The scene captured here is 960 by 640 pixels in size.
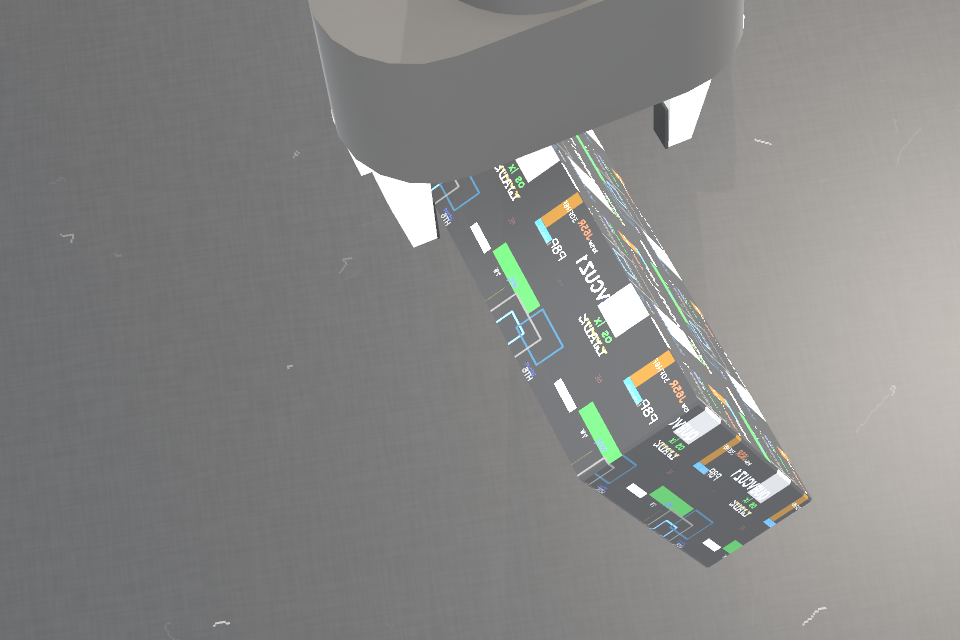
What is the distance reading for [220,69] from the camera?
831 millimetres

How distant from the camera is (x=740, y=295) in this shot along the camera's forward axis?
2.605ft

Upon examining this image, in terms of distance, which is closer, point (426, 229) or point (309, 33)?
point (426, 229)

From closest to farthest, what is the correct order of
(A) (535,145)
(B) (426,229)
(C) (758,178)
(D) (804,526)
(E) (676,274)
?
(A) (535,145) < (B) (426,229) < (E) (676,274) < (D) (804,526) < (C) (758,178)

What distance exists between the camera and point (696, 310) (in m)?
0.630

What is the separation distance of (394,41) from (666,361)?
10.6cm

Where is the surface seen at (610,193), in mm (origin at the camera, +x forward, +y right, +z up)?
(620, 38, 37)

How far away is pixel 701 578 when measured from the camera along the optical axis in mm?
753

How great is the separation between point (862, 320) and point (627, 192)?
0.551 ft

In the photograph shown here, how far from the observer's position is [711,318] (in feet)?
2.594

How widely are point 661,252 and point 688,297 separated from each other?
1.8cm

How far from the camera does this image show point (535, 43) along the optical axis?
0.507 m

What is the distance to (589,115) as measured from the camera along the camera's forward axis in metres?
0.539

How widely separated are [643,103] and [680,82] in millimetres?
11

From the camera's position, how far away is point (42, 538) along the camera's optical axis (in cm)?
76.1

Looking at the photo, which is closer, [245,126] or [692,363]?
[692,363]

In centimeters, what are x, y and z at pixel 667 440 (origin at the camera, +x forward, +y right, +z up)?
(53.4, 4.7, -3.0)
